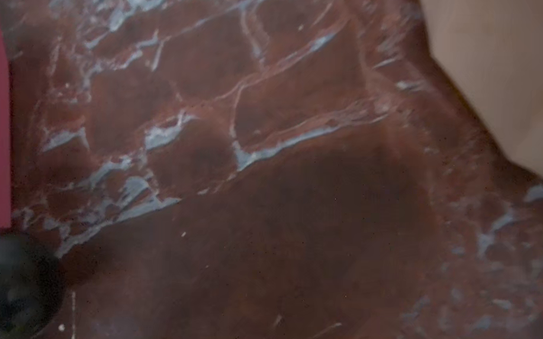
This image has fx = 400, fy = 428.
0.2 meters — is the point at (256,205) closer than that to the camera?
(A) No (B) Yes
B

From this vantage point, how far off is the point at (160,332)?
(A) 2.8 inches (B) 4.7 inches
B

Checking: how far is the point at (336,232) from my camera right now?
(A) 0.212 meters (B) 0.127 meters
B

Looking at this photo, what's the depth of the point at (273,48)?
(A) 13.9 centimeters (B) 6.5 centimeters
A

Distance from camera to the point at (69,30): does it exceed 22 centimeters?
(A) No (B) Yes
A

